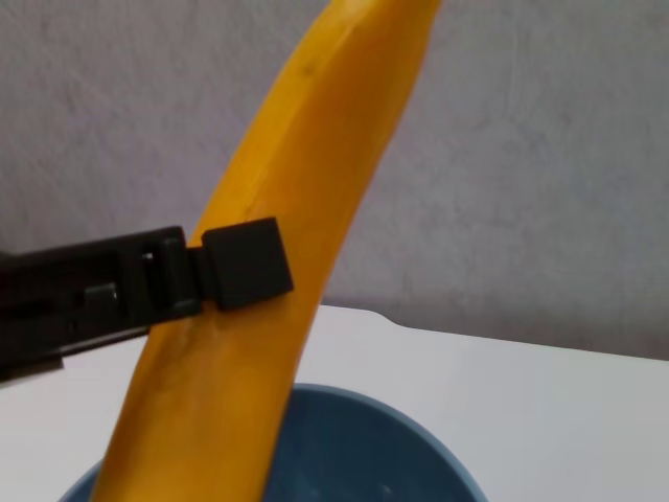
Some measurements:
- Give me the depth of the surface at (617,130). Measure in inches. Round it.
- It's roughly 19 inches from the lens.
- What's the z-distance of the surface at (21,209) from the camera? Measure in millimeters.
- Depth: 950 millimeters.
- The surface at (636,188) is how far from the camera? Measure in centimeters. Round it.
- Somewhere near 48 centimeters.
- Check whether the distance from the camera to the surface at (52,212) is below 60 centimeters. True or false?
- False.
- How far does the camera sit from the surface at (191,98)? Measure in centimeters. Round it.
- The camera is 69 centimeters from the surface at (191,98).
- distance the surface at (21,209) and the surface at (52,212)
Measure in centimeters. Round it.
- My estimate is 8 centimeters.
